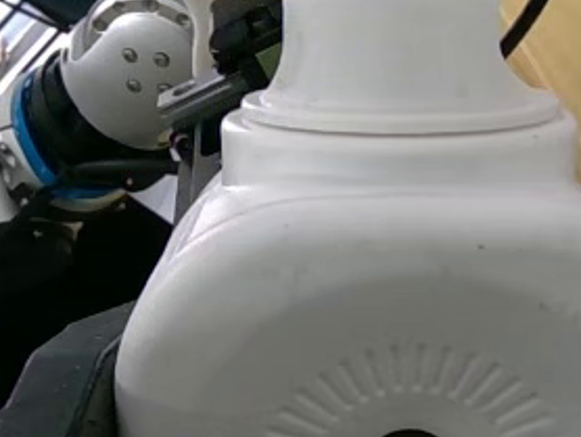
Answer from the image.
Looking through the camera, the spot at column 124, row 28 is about 29.7 centimeters away.
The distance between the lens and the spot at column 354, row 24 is 7.8 centimeters.
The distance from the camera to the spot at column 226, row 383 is 7.3 centimeters.
